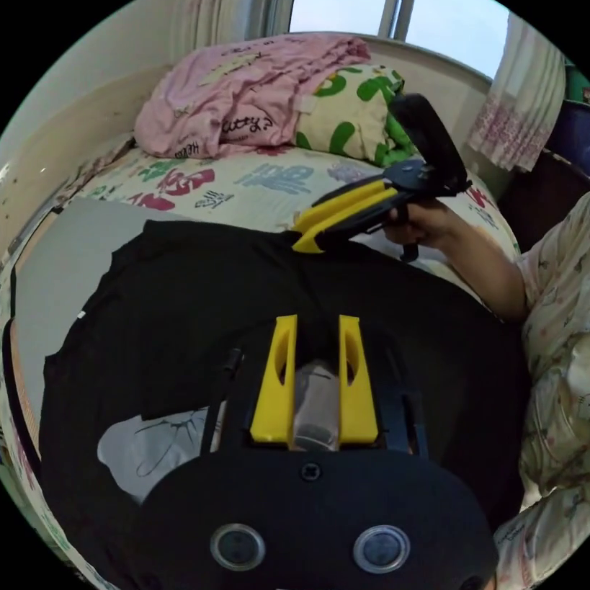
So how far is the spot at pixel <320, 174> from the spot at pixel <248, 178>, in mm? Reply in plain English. A string stretched from the spot at pixel <320, 174> to the spot at pixel <248, 178> would measure 218 mm.
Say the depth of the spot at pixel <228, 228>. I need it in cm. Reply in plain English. The spot at pixel <228, 228> appears at a camera distance of 37.0 cm.
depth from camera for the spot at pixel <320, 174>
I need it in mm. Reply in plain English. The spot at pixel <320, 174> lies at roughly 563 mm from the camera.
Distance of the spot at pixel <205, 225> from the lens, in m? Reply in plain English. In this image, the depth of the spot at pixel <205, 225> is roughly 0.370 m.
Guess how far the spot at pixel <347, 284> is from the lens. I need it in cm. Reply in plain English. The spot at pixel <347, 284> is at a depth of 31.2 cm.
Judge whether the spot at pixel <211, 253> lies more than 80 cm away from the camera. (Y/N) N
